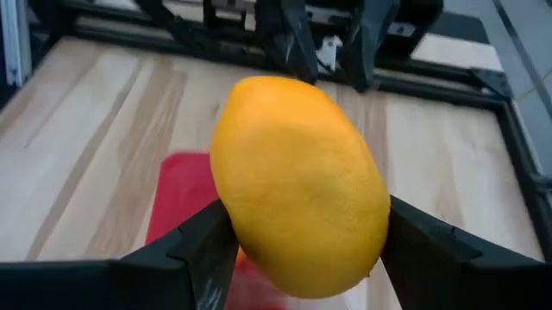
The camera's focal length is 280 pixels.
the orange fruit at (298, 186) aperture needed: 5 cm.
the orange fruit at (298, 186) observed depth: 8 cm.
